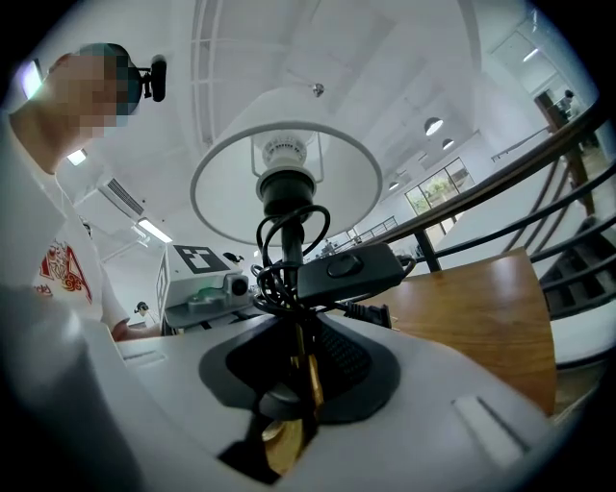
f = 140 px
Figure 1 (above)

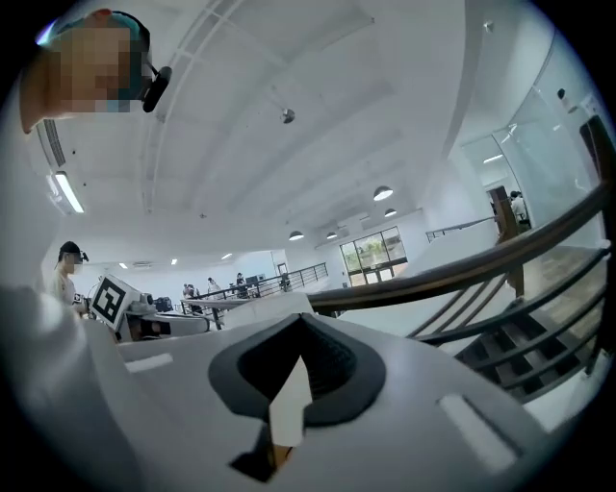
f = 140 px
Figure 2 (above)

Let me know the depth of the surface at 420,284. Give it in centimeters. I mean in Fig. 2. 35.7 cm
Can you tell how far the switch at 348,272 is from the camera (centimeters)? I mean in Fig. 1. 10.1 cm
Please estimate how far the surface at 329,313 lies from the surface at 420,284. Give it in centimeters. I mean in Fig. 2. 35.4 cm
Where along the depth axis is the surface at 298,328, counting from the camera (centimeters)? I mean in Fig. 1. 10.1 cm
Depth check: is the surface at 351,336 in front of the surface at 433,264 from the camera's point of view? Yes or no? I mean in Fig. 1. yes
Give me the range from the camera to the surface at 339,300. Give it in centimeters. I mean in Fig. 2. 52.1 cm
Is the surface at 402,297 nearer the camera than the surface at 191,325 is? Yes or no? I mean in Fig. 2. no
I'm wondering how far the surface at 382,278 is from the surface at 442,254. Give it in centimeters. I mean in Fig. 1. 91.1 cm
